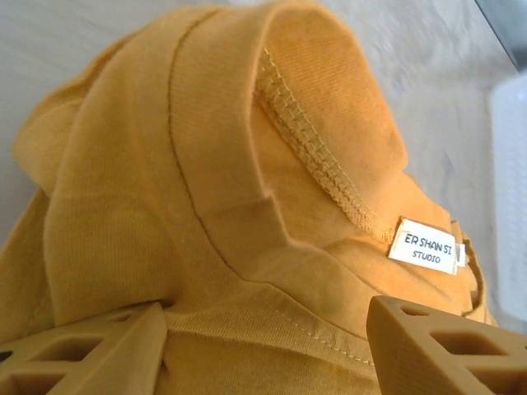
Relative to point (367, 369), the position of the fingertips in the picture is higher.
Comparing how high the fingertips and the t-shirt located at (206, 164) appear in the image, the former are lower.
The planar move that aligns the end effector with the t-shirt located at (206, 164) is 1.2 cm to the left and 4.7 cm up.
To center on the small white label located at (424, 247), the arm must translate right.
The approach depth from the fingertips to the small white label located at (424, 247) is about 3.8 cm.
